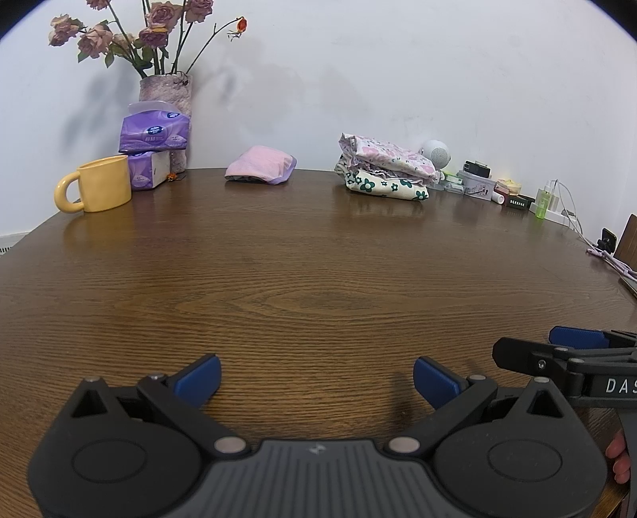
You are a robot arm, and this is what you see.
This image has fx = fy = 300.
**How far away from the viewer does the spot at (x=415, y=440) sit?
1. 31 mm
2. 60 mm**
2. 60 mm

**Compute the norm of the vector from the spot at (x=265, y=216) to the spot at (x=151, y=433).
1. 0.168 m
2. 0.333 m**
2. 0.333 m

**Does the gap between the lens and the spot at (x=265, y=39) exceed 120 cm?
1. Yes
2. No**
2. No

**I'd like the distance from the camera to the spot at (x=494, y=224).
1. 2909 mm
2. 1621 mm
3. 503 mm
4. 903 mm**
3. 503 mm

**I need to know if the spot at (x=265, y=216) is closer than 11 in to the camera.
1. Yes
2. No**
2. No

